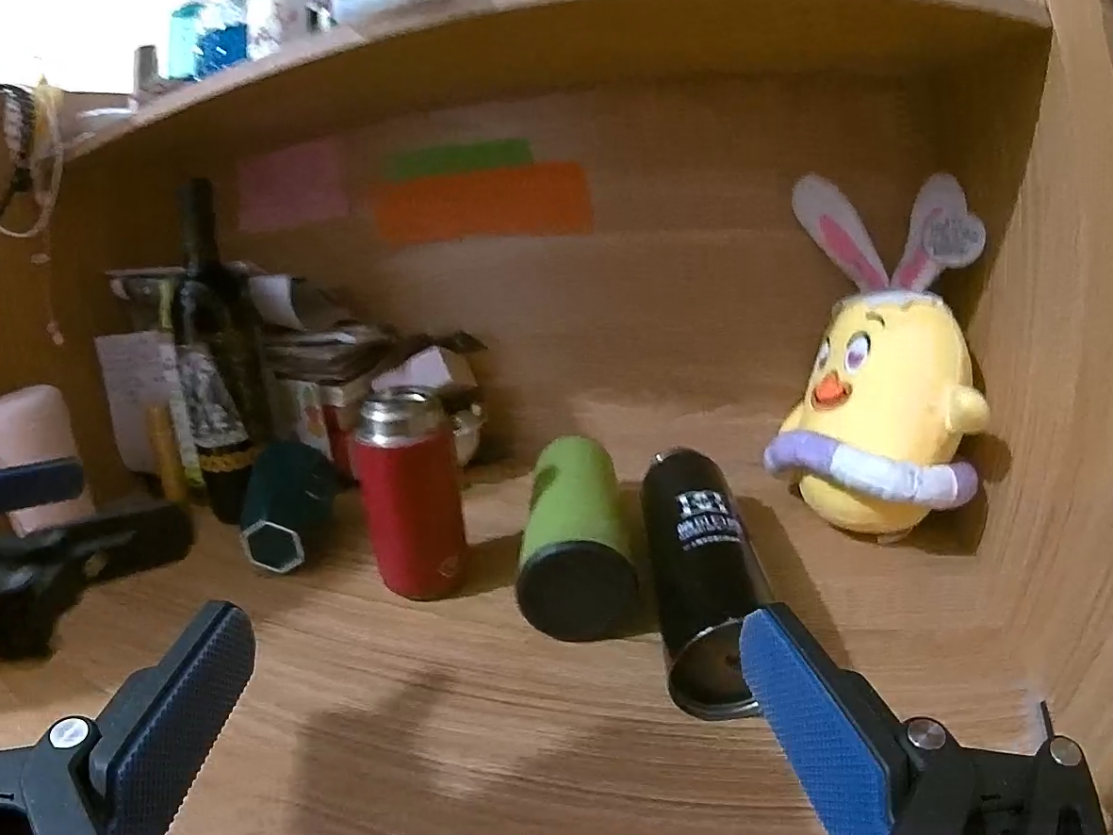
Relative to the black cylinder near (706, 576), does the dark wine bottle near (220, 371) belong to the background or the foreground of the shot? the background
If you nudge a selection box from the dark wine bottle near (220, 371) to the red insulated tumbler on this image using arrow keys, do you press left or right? right
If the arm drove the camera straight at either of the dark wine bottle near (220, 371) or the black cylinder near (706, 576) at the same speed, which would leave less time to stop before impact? the black cylinder
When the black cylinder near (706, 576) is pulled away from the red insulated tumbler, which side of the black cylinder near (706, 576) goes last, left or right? left
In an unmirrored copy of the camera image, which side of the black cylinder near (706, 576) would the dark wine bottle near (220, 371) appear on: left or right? left
